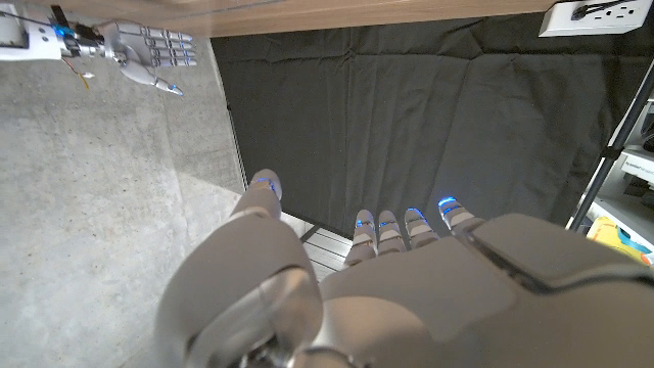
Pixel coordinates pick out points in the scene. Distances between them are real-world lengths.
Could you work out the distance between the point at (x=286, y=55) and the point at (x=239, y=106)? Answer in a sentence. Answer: The distance is about 439 mm.
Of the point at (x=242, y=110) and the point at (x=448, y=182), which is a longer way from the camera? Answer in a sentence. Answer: That's the point at (x=242, y=110).
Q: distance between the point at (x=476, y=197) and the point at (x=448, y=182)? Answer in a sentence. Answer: It's about 106 mm.
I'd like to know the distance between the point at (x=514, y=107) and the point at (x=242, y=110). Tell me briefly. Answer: Roughly 1205 mm.
